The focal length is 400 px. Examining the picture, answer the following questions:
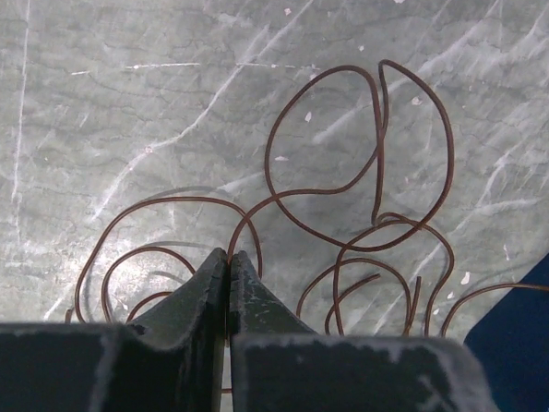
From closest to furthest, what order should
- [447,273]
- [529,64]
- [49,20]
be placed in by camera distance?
[49,20], [529,64], [447,273]

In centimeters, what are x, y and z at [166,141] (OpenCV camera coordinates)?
(-4.6, -2.7, 16.6)

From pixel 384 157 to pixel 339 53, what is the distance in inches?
1.90

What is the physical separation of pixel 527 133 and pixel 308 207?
102mm

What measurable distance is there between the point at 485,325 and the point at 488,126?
0.096 meters

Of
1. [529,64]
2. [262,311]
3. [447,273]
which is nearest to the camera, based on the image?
[262,311]

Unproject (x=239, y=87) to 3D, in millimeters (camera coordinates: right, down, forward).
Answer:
(-15, -49, 164)

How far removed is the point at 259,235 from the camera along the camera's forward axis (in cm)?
18.1

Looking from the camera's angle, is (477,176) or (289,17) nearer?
(289,17)

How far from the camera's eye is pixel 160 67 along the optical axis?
158 mm

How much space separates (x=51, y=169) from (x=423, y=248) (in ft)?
0.560

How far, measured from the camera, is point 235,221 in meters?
0.178

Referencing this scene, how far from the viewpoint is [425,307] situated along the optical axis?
0.200 m

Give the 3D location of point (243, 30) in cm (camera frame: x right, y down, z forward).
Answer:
(-1.3, -7.0, 15.8)

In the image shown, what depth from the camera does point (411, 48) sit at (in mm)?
168

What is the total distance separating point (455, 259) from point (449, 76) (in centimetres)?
8.4

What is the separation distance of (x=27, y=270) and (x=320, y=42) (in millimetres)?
162

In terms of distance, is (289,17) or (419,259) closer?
(289,17)

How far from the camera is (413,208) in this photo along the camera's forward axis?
0.186m

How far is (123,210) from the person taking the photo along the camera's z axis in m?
0.171

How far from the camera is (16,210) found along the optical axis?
16.5cm

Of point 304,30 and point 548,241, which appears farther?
point 548,241

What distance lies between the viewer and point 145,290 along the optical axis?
18.1 cm
